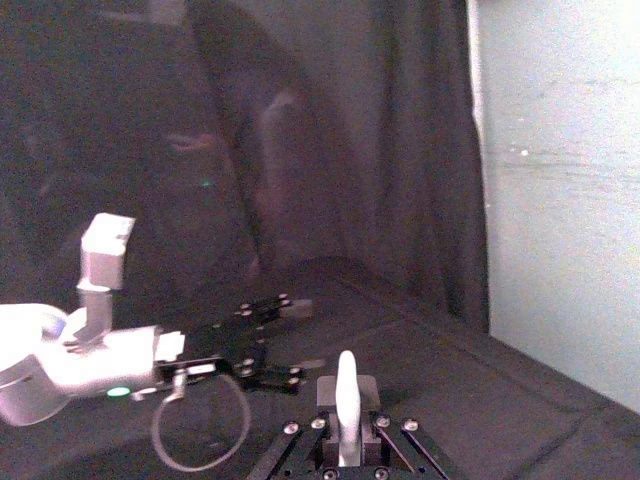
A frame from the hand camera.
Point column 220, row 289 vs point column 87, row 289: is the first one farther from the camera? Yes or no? Yes
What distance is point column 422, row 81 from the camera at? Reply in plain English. The camera is 0.748 meters from point column 422, row 81.
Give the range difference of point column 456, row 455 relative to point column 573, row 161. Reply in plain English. I'd say -0.269 meters.
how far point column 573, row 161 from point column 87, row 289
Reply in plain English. About 0.701 meters.
